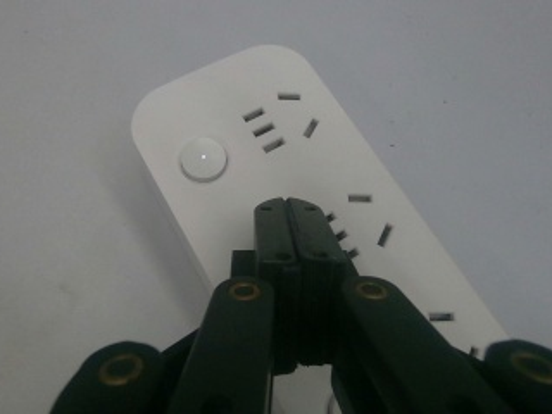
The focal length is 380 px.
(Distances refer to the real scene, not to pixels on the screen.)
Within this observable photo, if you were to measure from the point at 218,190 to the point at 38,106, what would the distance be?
0.308 ft

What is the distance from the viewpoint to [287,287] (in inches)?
2.85

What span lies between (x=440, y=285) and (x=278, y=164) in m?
0.06

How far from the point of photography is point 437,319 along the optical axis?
0.369 ft

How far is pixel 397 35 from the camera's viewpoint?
0.619 feet

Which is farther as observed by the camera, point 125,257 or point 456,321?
point 125,257

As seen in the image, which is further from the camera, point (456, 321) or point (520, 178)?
point (520, 178)

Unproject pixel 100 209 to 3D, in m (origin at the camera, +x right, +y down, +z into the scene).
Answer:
(-0.067, 0.001, 0.138)

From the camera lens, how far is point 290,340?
0.07 m

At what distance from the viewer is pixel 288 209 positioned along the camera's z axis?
9.2 cm

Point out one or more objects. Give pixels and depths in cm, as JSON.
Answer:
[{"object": "round white button", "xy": [202, 161], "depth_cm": 11.5}]

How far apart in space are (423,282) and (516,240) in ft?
0.24

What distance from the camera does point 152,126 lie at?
0.387ft

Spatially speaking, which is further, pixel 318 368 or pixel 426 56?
pixel 426 56

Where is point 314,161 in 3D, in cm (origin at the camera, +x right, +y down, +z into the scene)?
(1.2, -1.5, 12.3)

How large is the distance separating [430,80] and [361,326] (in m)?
0.15

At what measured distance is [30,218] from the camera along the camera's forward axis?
132mm

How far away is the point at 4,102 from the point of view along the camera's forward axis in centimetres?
14.4
